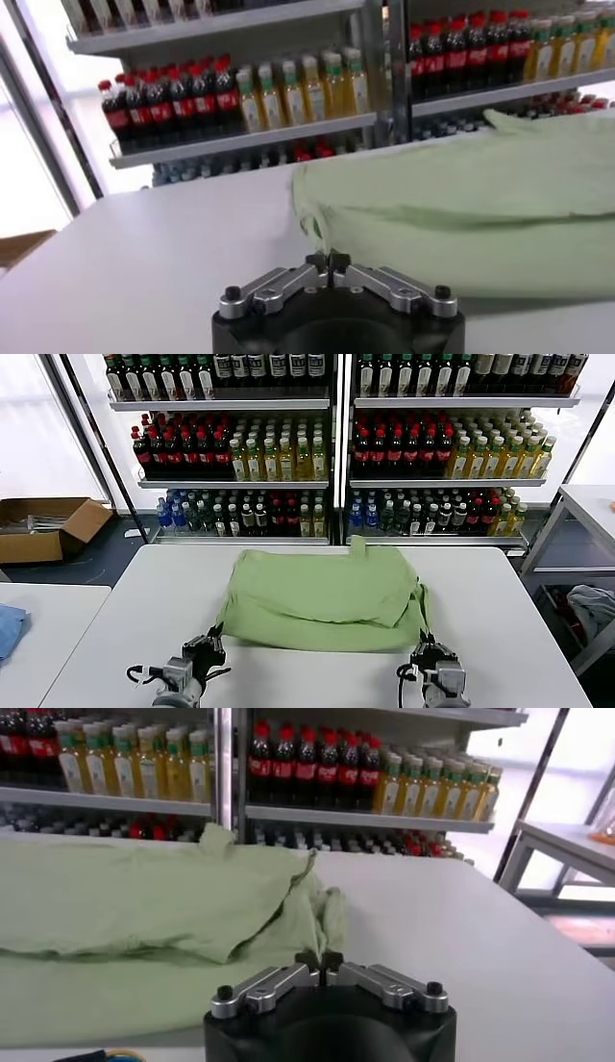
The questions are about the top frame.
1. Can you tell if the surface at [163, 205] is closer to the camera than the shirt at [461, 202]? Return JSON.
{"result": false}
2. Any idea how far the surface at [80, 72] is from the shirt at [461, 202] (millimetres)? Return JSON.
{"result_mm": 1708}
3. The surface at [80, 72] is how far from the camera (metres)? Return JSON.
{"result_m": 1.431}
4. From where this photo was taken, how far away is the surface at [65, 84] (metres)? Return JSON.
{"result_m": 1.466}
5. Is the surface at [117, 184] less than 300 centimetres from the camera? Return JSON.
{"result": true}
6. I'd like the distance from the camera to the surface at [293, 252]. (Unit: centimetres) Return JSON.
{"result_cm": 33.0}
